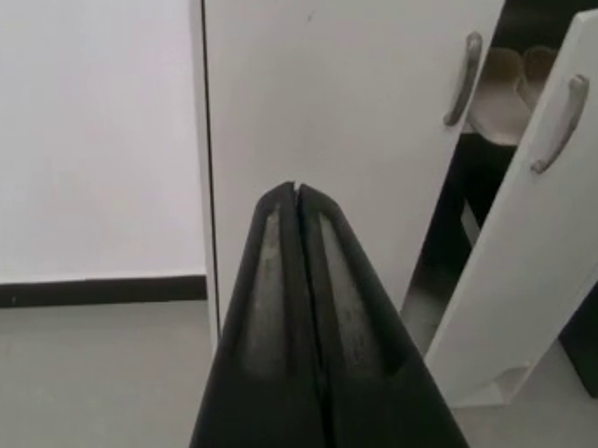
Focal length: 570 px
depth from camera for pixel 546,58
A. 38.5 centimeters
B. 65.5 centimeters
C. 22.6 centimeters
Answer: B. 65.5 centimeters
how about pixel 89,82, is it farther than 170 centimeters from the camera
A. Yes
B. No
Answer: B. No
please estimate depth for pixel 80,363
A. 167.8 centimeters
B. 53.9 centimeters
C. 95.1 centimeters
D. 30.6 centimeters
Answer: C. 95.1 centimeters
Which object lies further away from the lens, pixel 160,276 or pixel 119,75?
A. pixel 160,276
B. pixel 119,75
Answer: A. pixel 160,276
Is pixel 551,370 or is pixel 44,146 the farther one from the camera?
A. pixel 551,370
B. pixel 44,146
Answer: A. pixel 551,370
